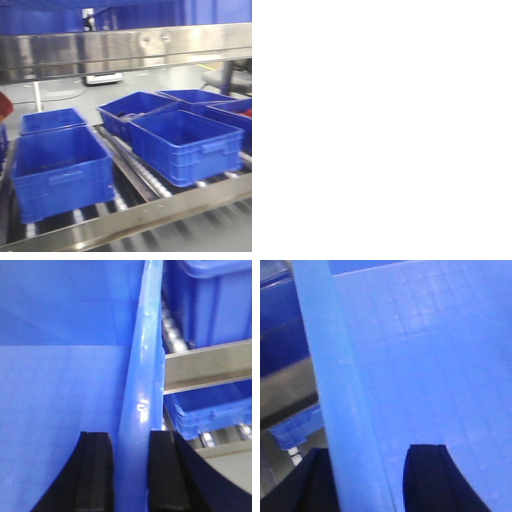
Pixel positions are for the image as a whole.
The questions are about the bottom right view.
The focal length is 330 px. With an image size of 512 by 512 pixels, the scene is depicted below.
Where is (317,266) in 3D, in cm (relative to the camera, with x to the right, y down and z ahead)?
(-3.2, -5.6, 15.3)

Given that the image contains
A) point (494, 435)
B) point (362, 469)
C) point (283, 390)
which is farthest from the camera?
point (283, 390)

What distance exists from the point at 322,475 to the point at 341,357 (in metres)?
0.047

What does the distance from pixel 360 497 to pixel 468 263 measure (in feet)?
1.025

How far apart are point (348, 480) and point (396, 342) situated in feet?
0.683

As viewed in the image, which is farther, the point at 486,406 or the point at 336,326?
the point at 486,406

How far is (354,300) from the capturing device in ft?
1.046

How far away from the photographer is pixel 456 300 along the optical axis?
0.320m

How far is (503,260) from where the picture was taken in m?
0.353

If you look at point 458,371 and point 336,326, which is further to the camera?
point 458,371

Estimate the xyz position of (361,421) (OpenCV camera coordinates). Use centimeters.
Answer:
(-0.8, 1.2, 11.2)

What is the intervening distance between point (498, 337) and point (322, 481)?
0.841ft

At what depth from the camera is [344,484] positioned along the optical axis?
10.2cm

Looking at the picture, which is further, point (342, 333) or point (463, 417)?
point (463, 417)

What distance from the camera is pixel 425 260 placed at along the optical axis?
341mm

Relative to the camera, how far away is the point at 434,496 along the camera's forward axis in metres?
0.086

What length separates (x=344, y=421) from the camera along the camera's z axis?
11.3 centimetres

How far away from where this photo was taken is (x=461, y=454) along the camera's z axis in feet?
0.865

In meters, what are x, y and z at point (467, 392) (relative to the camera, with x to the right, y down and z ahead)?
(0.068, 0.006, 0.283)

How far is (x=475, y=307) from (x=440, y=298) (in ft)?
0.115

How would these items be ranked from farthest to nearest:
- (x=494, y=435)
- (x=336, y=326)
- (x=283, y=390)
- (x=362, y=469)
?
(x=283, y=390) > (x=494, y=435) > (x=336, y=326) > (x=362, y=469)

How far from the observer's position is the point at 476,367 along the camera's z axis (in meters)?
0.297

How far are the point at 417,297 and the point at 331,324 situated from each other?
205mm
